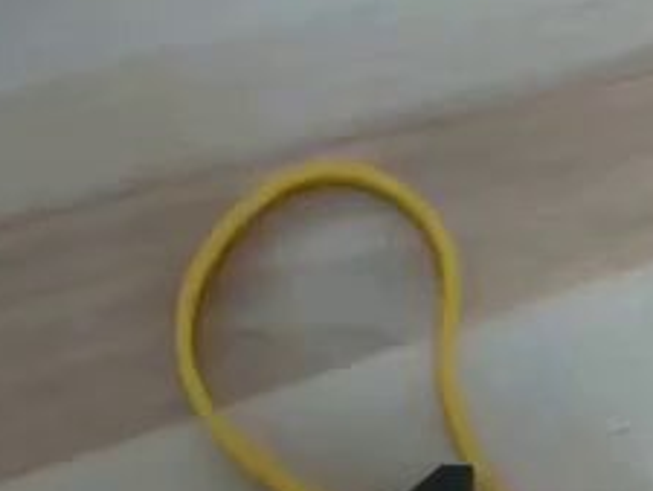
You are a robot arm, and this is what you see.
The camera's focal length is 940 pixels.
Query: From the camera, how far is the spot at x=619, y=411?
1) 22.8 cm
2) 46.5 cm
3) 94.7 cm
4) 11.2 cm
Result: 4
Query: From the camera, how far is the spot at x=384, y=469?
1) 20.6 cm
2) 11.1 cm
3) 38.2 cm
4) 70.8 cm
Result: 2
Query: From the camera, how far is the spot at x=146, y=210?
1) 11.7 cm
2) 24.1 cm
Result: 1
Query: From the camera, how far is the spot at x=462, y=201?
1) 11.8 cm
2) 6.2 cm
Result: 1
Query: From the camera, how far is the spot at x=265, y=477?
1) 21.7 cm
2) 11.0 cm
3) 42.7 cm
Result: 2
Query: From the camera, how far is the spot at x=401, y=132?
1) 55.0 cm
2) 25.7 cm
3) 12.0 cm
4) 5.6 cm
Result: 3
